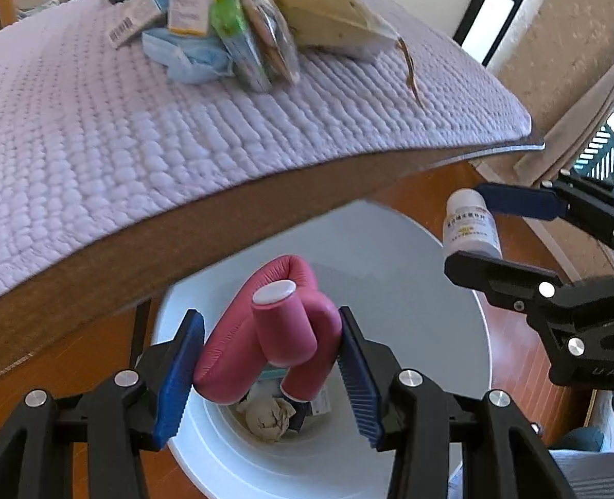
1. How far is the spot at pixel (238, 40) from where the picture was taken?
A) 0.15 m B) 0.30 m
A) 0.15 m
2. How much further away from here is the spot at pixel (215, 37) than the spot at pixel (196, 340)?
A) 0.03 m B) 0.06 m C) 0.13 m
B) 0.06 m
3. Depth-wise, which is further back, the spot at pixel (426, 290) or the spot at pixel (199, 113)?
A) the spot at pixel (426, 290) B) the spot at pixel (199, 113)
A) the spot at pixel (426, 290)
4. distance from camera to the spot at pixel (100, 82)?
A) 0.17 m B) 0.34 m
A) 0.17 m
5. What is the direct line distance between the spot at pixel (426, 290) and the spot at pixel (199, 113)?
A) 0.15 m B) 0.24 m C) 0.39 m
B) 0.24 m
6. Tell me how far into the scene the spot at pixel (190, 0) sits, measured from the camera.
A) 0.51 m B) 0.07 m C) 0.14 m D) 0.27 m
C) 0.14 m
